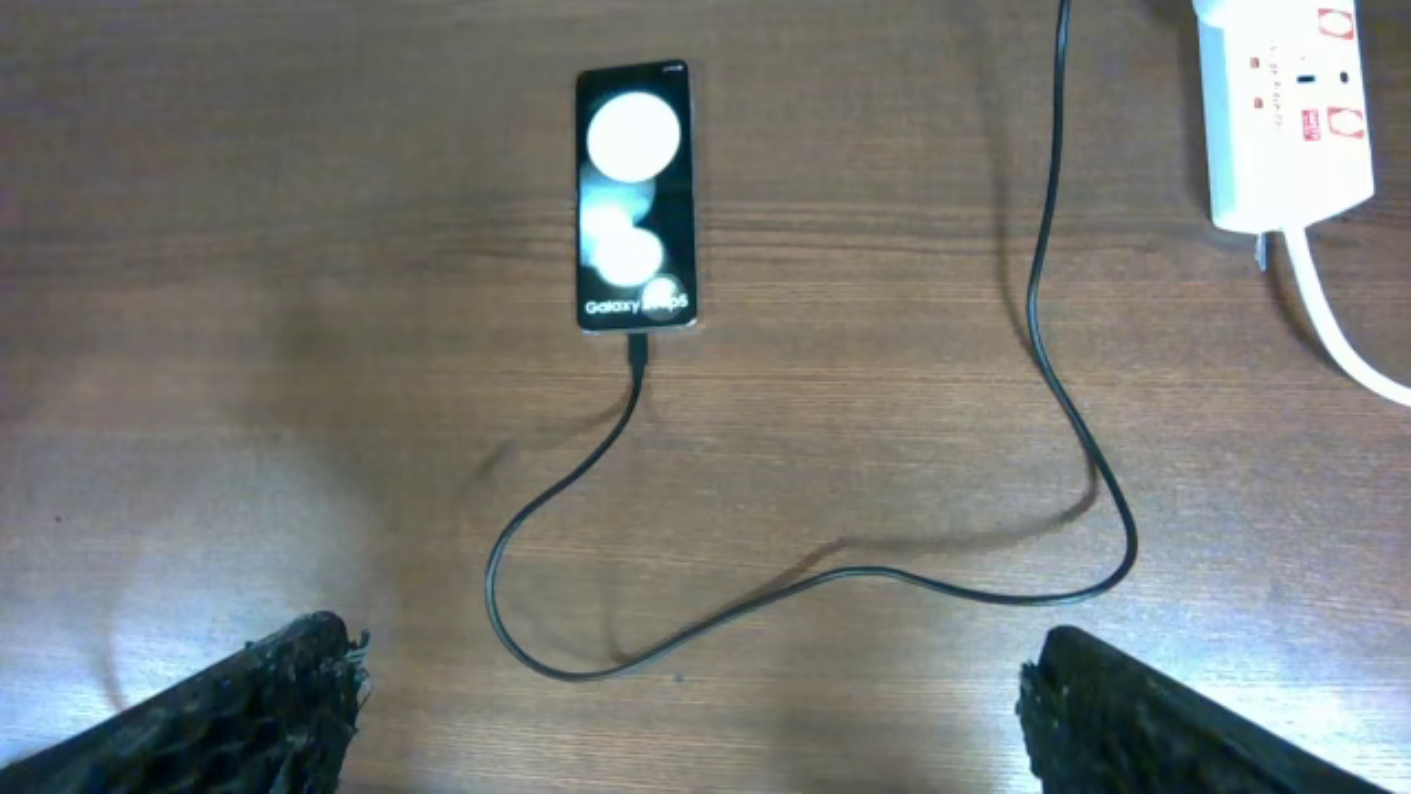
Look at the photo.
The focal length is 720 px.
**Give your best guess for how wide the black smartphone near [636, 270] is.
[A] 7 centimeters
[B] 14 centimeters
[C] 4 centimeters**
[A]

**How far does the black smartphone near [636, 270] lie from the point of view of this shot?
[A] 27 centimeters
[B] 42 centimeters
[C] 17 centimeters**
[B]

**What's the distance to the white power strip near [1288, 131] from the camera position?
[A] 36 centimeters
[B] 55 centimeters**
[A]

